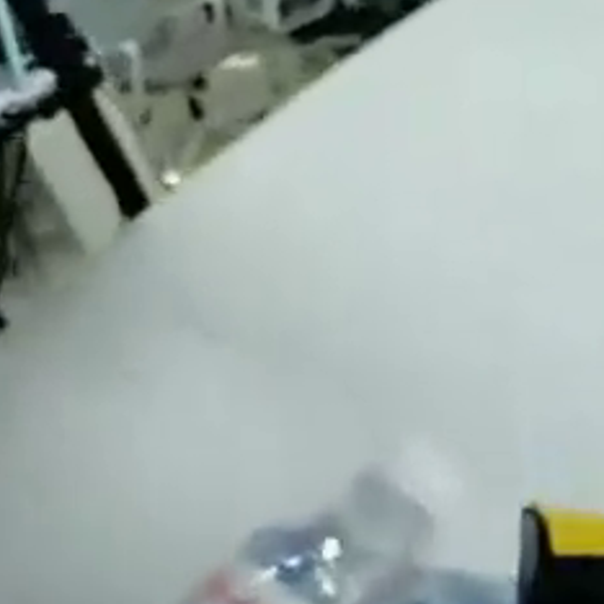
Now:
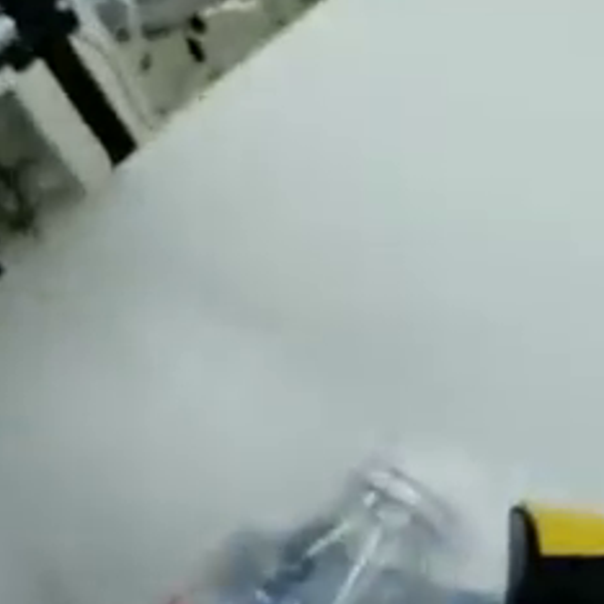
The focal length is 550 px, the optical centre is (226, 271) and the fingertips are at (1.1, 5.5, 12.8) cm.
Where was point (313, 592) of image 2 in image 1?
[324, 573]
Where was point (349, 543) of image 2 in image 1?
[357, 532]
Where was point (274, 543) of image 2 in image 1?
[293, 534]
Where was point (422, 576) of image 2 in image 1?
[414, 559]
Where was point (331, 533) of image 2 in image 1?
[341, 524]
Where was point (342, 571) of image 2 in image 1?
[350, 556]
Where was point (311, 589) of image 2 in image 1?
[323, 572]
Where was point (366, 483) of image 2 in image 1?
[371, 481]
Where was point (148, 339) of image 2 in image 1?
[163, 371]
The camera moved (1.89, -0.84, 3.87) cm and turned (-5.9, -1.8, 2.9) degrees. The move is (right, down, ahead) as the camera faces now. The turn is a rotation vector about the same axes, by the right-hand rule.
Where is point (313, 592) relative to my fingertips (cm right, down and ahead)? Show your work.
Match in image 1: (324, 573)
Lens distortion: significant, but it mostly cancels in the depth
With the camera's turn undone = (324, 573) rotated by (5.9, 1.8, -2.9) degrees = (350, 499)
Parallax in y = 499 - 592 = -93 px
Pixels from centre = 499 - 271 = 228 px
Depth = (focal length * move down - pixels from centre * move ahead) / parallax = (550 * (-0.84) - 228 * 3.87) / (-93) = (-462 - 882.36) / (-93) = -1344.36 / (-93) = 14.5 cm
Right of the camera ~ 2.6 cm
Down from the camera ~ 9.8 cm
From the fingertips = (right, down, depth) - fingertips = (2.6, 9.8, 14.5) - (1.1, 5.5, 12.8) = (1.5, 4.3, 1.7) cm
If I closed now, would that point be between the fingertips? no
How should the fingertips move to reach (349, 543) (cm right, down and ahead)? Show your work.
Match in image 1: (357, 532)
Lens distortion: significant, but it mostly cancels in the depth
With the camera's turn undone = (357, 532) rotated by (5.9, 1.8, -2.9) degrees = (381, 460)
Parallax in y = 460 - 543 = -83 px
Pixels from centre = 460 - 271 = 189 px
Depth = (focal length * move down - pixels from centre * move ahead) / parallax = (550 * (-0.84) - 189 * 3.87) / (-83) = (-462 - 731.43) / (-83) = -1193.43 / (-83) = 14.4 cm
Right of the camera ~ 3.6 cm
Down from the camera ~ 8.0 cm
From the fingertips = (right, down, depth) - fingertips = (3.6, 8.0, 14.4) - (1.1, 5.5, 12.8) = (2.5, 2.5, 1.6) cm
If I closed now, would that point be between the fingertips? no
